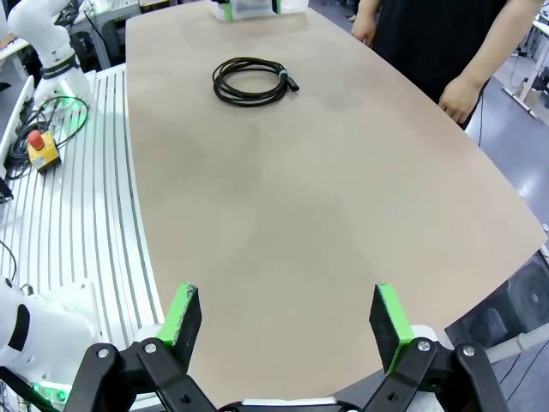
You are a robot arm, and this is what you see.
[request] Can you see whether the spot at (x=78, y=165) or the spot at (x=272, y=140) is farther from the camera?
[reply] It's the spot at (x=78, y=165).
[request] i need the depth for the spot at (x=329, y=233)
Report lengths in inches.
[reply] Somewhere near 15.4in.
[request] Which is nearer in depth, the spot at (x=328, y=388) or the coil at (x=220, y=82)?
[reply] It's the spot at (x=328, y=388).
[request] how far apart the coil at (x=220, y=82) and the red emergency stop button at (x=40, y=146)
Report lengths in inches.
[reply] I get 19.1in.
[request] If you measured from the camera, would the spot at (x=484, y=205) or the red emergency stop button at (x=40, y=146) be closer?
[reply] The spot at (x=484, y=205) is in front.
[request] Tell me the distance between the spot at (x=329, y=233) and the spot at (x=237, y=106). Report lengths in inches.
[reply] That's roughly 11.7in.
[request] Estimate depth: the spot at (x=365, y=74). Report lengths in inches.
[reply] That's 24.4in.
[request] Tell me the distance from the viewpoint to the spot at (x=237, y=106). Report lengths in inches.
[reply] About 21.1in from the camera.
